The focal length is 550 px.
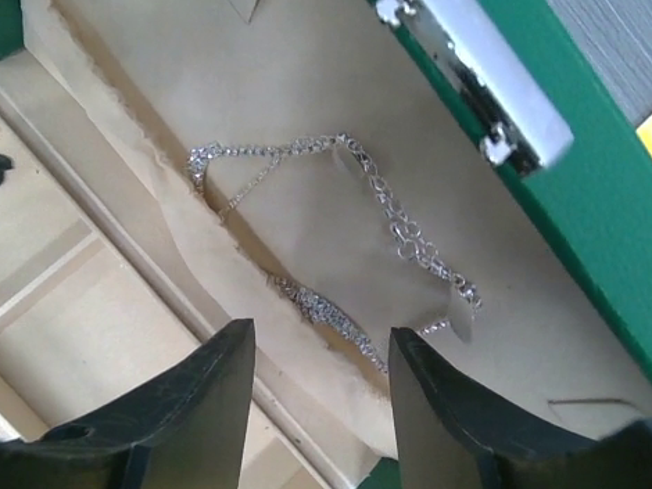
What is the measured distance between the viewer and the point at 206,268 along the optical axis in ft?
0.64

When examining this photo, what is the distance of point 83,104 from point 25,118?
0.02m

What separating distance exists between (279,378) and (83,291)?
0.11 metres

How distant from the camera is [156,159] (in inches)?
6.89

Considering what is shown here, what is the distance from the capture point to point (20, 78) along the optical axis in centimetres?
20.5

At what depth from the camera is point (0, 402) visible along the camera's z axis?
22.5 centimetres

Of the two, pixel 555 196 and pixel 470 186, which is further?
pixel 470 186

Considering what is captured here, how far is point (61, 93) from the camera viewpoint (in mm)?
208

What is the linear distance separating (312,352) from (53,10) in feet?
0.44

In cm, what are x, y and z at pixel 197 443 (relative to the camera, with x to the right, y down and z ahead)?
(-2.0, 3.2, 8.4)

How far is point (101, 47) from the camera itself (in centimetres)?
16.6

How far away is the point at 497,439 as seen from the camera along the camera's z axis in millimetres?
70

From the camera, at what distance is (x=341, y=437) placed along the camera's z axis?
225 millimetres

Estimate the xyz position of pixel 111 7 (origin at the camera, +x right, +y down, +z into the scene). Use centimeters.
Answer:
(-5.8, -6.4, 14.9)

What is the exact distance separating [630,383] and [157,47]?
13.8 centimetres

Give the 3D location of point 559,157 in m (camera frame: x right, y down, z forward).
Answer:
(0.029, -0.011, 0.068)

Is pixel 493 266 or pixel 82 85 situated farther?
pixel 82 85

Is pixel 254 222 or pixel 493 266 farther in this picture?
pixel 254 222

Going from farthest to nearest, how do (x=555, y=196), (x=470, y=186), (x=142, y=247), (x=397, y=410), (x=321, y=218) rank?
(x=142, y=247) → (x=321, y=218) → (x=397, y=410) → (x=470, y=186) → (x=555, y=196)

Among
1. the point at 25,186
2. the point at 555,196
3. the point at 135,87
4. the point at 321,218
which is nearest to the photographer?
the point at 555,196

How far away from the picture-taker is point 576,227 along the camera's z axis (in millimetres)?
74

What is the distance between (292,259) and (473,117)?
112 mm
